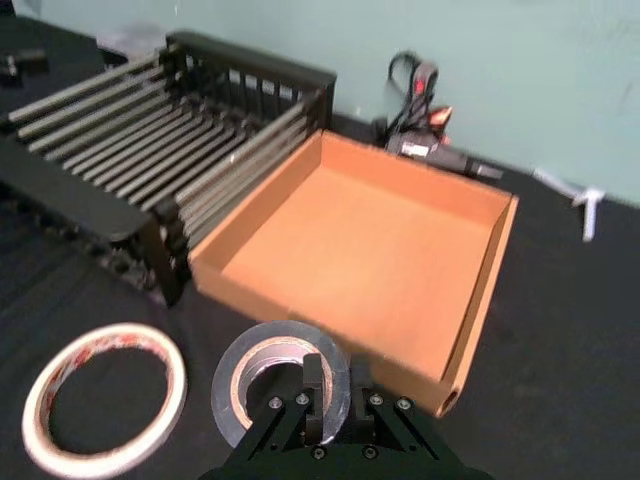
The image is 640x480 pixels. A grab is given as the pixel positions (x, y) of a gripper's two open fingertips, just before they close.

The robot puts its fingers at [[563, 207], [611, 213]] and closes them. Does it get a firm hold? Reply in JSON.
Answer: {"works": true}

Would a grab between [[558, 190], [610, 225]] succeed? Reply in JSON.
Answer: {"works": false, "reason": "blocked"}

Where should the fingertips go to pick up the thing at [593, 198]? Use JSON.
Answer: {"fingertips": [[556, 199], [611, 214]]}

